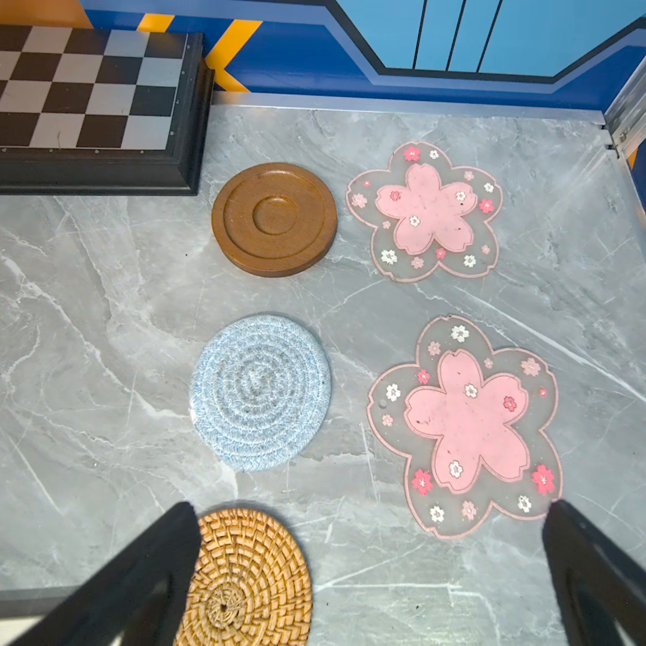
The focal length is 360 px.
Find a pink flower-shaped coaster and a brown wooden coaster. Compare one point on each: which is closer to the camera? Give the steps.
Pink flower-shaped coaster: at (463, 407), depth ≈ 28.6 cm
Brown wooden coaster: at (273, 216), depth ≈ 32.9 cm
Depths: 28.6 < 32.9
Answer: pink flower-shaped coaster
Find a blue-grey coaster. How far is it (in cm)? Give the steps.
Location: (262, 382)
Opposite edges: (212, 339), (309, 441)
Span in pixels = sqrt((309 - 212)^2 + (441 - 339)^2) = 141 px
Actual span ≈ 10.8 cm
Depth = focal length * actual span / span in pixels = 360 * 10.8 / 141 = 27.6 cm
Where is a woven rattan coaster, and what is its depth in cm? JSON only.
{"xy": [248, 604], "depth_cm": 22.9}
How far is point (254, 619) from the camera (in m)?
0.226
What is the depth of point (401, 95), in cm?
42.5
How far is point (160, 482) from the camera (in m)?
0.251
